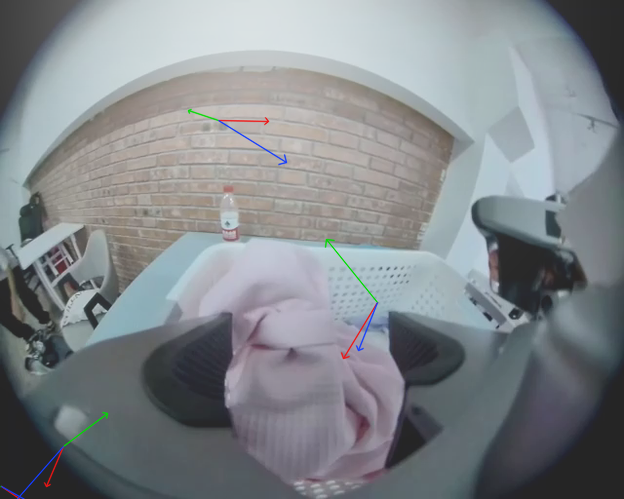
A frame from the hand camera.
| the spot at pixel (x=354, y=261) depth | 0.200 m |
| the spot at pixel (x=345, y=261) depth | 0.197 m |
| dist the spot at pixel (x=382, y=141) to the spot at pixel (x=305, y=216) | 0.458 m |
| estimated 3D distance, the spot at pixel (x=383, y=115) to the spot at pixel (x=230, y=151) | 0.622 m |
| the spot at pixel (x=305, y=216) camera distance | 0.620 m |
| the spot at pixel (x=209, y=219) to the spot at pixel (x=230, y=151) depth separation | 0.108 m |
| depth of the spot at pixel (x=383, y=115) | 0.448 m |
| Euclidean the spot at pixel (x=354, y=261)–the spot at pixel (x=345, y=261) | 0.014 m |
